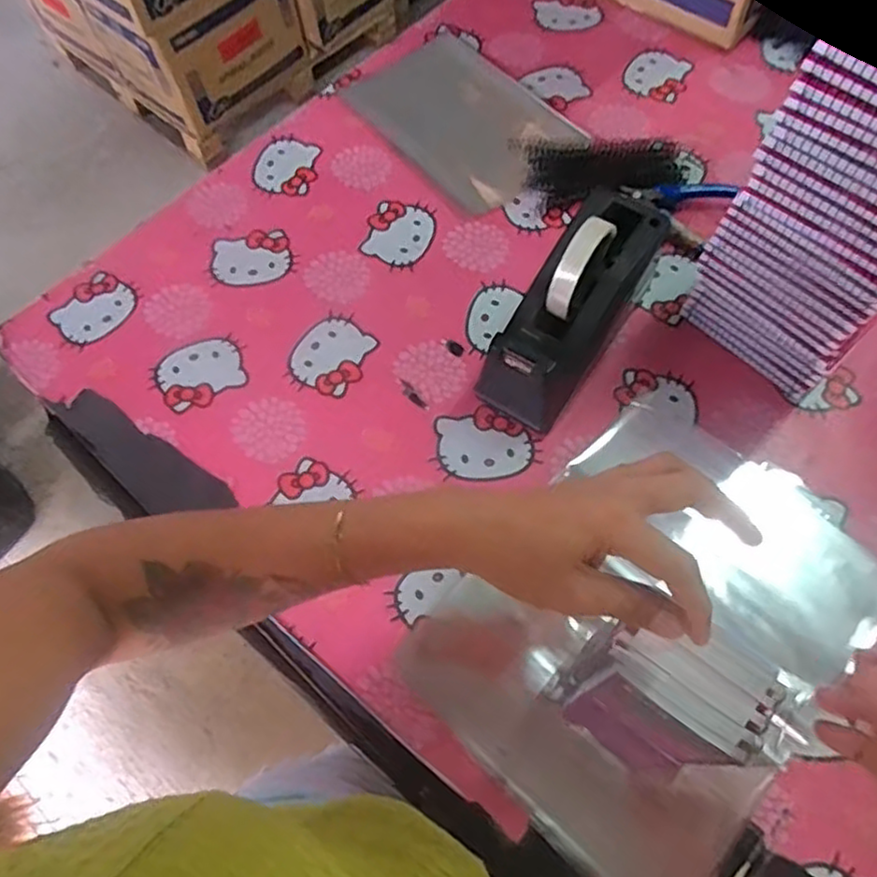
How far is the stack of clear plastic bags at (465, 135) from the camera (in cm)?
78.3
